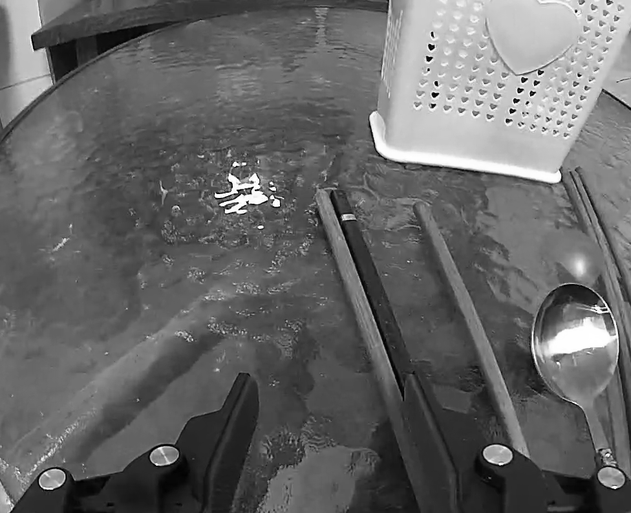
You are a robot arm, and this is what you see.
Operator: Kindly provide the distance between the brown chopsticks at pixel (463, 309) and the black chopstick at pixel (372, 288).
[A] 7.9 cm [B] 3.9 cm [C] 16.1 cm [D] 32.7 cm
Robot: B
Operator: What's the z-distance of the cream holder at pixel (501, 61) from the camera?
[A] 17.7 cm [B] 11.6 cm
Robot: A
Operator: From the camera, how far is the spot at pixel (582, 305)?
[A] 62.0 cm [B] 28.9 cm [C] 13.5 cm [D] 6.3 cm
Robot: C
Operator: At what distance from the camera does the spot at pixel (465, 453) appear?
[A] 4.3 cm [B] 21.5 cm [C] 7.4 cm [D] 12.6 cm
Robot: C
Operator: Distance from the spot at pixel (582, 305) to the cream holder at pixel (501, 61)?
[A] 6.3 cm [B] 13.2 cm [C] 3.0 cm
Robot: B
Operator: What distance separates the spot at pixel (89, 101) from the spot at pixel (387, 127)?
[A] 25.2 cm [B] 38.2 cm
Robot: A
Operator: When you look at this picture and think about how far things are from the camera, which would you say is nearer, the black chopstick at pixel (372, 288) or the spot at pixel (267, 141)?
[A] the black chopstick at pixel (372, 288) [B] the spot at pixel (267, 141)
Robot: A
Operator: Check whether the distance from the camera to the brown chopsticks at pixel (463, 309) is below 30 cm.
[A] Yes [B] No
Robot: A
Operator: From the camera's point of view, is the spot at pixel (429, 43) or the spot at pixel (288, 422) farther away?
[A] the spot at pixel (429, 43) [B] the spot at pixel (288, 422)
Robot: A
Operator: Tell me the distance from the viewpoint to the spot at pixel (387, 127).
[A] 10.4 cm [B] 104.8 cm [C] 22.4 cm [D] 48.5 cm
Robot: C
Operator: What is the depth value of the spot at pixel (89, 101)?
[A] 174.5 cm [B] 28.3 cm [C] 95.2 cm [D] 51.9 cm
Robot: B
